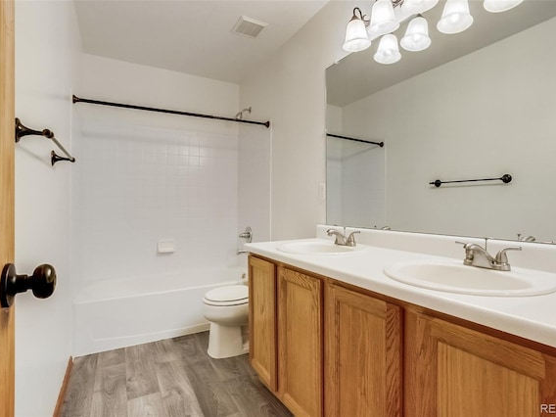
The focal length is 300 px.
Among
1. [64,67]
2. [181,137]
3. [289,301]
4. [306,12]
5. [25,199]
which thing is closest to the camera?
[25,199]

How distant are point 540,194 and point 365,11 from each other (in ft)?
4.45

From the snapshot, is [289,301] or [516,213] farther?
[289,301]

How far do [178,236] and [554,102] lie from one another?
299 cm

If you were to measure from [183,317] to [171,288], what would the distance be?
1.78ft

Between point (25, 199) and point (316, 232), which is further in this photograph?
point (316, 232)

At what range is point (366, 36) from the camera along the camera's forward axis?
1615mm

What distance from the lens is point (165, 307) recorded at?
2452mm

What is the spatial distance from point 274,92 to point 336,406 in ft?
7.65

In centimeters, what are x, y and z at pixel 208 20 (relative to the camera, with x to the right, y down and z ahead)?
(-50, -135, 219)

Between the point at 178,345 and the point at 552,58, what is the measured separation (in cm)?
265

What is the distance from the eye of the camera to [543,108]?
103 cm

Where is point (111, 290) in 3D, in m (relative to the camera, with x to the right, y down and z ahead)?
(-1.48, 0.73, 2.77)

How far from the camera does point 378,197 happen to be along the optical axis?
1696mm

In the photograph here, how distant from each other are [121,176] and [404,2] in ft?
8.69

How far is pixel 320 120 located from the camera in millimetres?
2063

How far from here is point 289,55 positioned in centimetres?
242

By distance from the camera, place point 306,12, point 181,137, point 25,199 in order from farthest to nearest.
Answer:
point 181,137, point 306,12, point 25,199

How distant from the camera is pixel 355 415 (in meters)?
1.02

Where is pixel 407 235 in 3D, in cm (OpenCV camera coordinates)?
(64, 13, 145)

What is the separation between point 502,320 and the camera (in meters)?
0.62

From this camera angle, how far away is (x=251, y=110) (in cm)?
310

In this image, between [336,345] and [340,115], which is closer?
[336,345]
